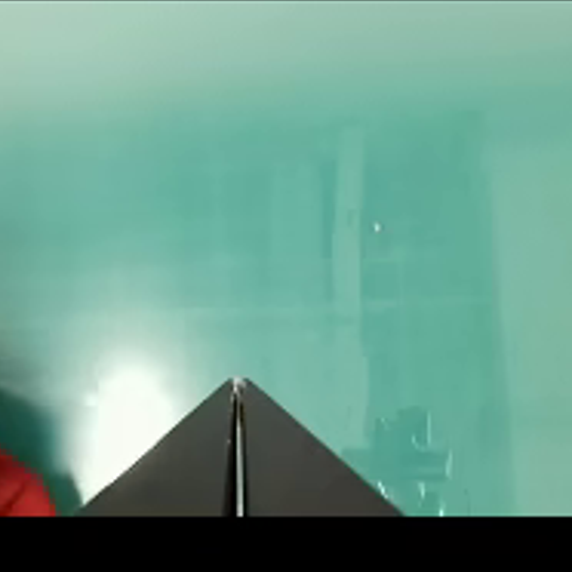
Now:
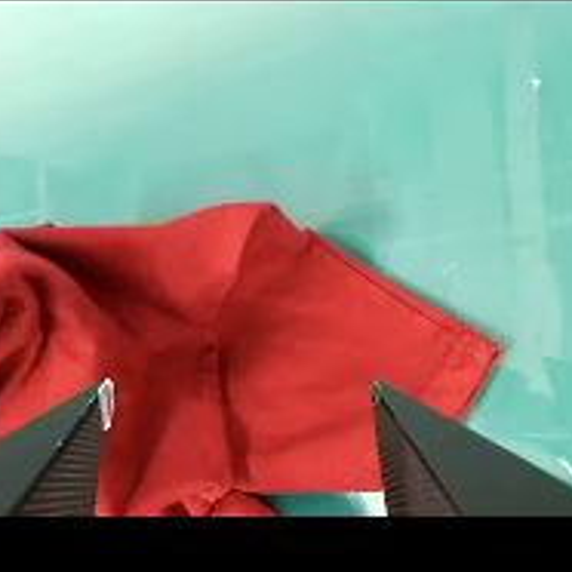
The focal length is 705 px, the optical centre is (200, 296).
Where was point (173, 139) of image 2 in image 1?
[131, 237]
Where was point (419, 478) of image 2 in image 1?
on the gripper
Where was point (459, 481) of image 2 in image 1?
on the gripper
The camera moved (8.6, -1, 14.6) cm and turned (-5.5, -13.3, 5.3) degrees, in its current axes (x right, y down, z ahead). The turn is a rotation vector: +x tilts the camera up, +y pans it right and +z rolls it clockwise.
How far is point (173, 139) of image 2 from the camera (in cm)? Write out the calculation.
Match in image 1: (131, 237)
Lens distortion: small
Without the rotation = (131, 237) rotated by (5.5, 13.3, -5.3) degrees = (287, 167)
Disparity in x = 287 - 173 = 114 px
Pixels from centre = 287 - 200 = 87 px
Depth = (focal length · move right - pixels from centre · move ahead) / disparity = (705 · 8.6 - 87 · 14.6) / 114 = (6063 - 1270.2) / 114 = 4792.8 / 114 = 42.0 cm
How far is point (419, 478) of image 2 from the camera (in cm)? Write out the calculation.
Match in image 1: it moves with the camera, so can't triangulate
Depth ≈ 13.5 cm
